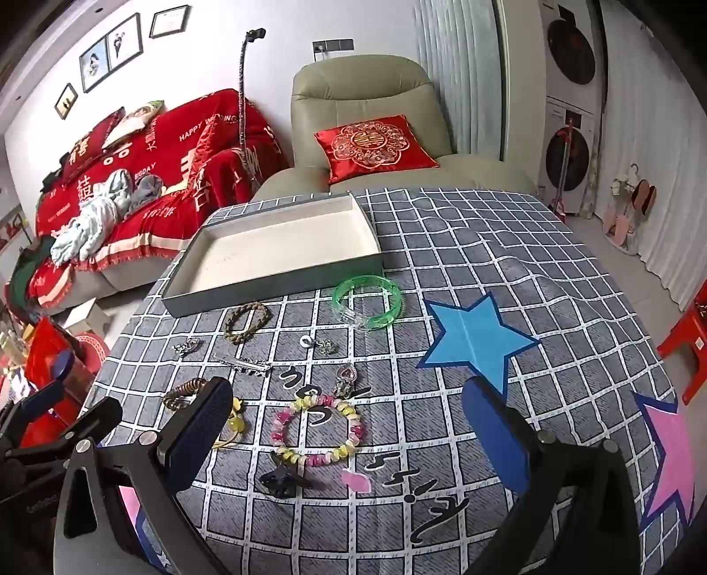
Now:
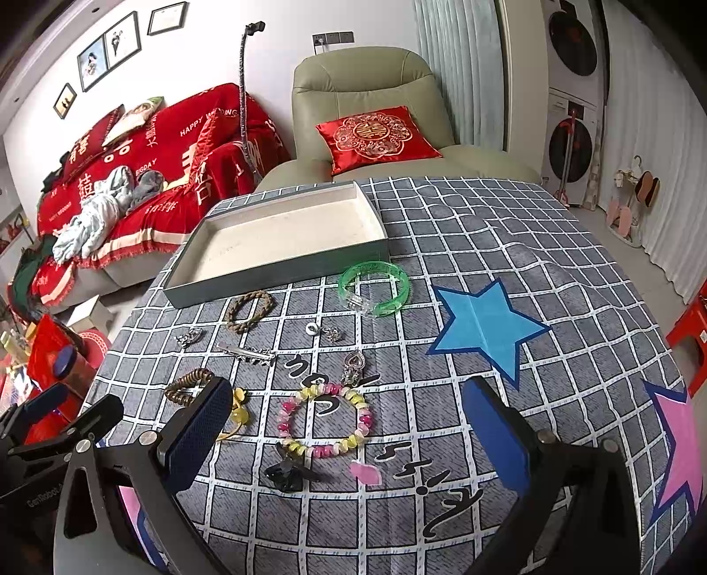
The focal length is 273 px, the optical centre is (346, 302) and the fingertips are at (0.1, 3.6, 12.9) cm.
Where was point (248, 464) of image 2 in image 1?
[244, 470]
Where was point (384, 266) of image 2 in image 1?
[377, 280]
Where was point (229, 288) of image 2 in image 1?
[226, 298]
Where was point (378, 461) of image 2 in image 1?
[368, 470]
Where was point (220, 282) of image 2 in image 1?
[218, 293]
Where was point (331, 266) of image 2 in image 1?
[327, 278]
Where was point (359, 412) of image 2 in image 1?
[350, 423]
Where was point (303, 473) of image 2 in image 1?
[296, 480]
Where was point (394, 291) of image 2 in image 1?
[386, 305]
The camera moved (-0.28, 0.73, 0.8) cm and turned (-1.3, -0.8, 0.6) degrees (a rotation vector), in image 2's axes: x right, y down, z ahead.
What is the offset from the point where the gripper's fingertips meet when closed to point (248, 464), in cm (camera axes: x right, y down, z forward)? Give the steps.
Match in image 1: (244, 470)
Lens distortion: too large to triangulate
Depth ≈ 17.2 cm
Right of the camera ≈ -7.4 cm
Down from the camera ≈ 12.4 cm
Offset = (right, down, depth) - fingertips = (-7.4, 12.4, 17.2) - (0.1, 3.6, 12.9) = (-7.5, 8.8, 4.3) cm
Would closing now pinch that exact spot? no
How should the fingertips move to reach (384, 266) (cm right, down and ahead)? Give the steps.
Match in image 1: (377, 280)
Lens distortion: small
Corrected for the turn = (377, 280) rotated by (1.3, 0.8, -0.6) degrees = (381, 273)
Shift in y = 273 - 266 = 7 px, too small to triangulate
Depth ≈ 30.2 cm
Right of the camera = (x - centre x) · depth / focal length = (384 - 346) · 30.2 / 273 = 4.2 cm
Down from the camera = (y - centre y) · depth / focal length = (266 - 302) · 30.2 / 273 = -4.0 cm
Offset = (right, down, depth) - fingertips = (4.2, -4.0, 30.2) - (0.1, 3.6, 12.9) = (4.1, -7.6, 17.3) cm
Would closing now pinch that exact spot? no
